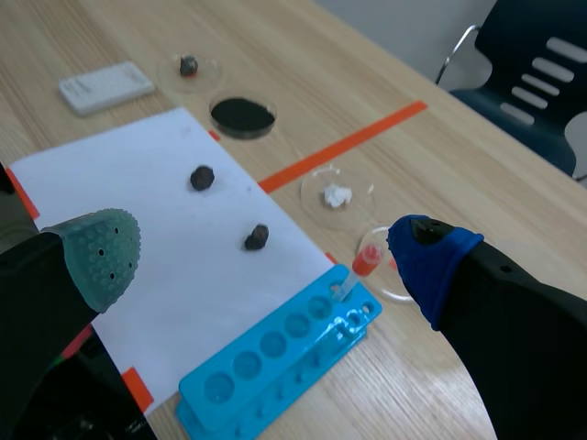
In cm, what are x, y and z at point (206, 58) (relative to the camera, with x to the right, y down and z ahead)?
(-14.0, -24.3, 54.1)

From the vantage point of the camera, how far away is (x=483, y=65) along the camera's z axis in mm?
1076

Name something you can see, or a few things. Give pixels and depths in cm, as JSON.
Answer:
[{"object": "rack", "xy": [275, 368], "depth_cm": 23.6}, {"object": "dropper", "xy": [360, 269], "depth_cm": 20.9}]

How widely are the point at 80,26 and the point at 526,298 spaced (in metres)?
0.674

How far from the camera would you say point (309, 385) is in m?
0.288

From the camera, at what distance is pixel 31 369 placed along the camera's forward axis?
79 mm

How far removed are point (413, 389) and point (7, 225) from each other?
1196 mm

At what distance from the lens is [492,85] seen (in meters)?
1.087

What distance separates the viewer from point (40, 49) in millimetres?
492

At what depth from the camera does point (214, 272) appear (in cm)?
34.4

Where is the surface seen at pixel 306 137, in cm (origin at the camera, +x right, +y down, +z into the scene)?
(1.0, -10.7, 47.5)

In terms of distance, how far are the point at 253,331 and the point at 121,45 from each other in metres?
0.494

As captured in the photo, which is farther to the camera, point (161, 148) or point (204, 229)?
point (161, 148)

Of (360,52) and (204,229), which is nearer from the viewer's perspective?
(204,229)

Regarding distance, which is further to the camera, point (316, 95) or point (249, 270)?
point (316, 95)

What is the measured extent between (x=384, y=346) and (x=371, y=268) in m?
0.159

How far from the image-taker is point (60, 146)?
40.1 centimetres

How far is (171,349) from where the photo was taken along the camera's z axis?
298 millimetres
